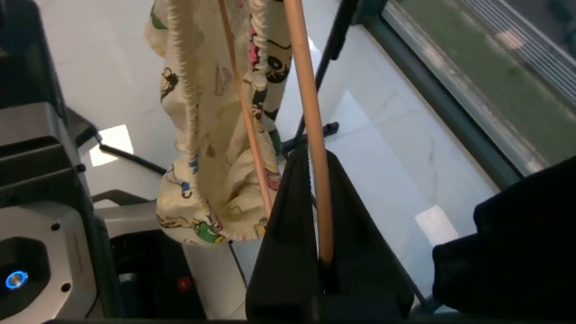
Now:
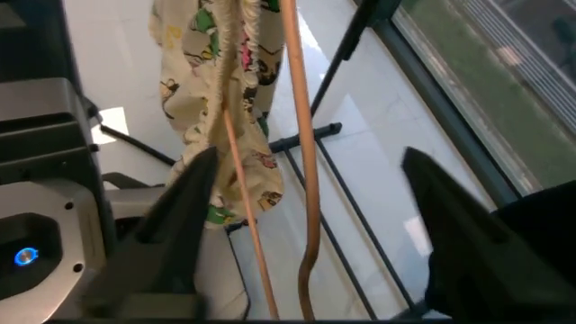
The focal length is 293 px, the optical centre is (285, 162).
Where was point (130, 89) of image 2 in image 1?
[130, 106]
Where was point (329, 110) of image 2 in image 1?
[326, 110]
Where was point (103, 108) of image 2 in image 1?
[103, 127]
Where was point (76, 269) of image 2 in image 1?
[64, 289]
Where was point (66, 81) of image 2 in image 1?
[48, 105]
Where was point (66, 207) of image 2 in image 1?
[52, 228]
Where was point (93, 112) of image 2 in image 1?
[92, 132]
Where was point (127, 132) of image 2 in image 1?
[131, 150]
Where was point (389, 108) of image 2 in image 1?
[389, 103]
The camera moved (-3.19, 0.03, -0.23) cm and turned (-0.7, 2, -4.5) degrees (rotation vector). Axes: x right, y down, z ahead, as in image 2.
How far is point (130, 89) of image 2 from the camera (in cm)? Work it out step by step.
Match in image 1: (130, 106)
Lens distortion: small
Without the rotation = (130, 106) rotated by (0.7, -2, 4.5) degrees = (121, 88)
Shift in x = 121 − 130 = -9 px, too small to triangulate
Estimated depth ≈ 107.4 cm
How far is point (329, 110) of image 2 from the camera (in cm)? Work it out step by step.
Match in image 1: (326, 110)
Lens distortion: small
Without the rotation = (326, 110) rotated by (0.7, -2, 4.5) degrees = (320, 110)
Shift in x = 320 − 329 = -9 px, too small to triangulate
Estimated depth ≈ 126.8 cm
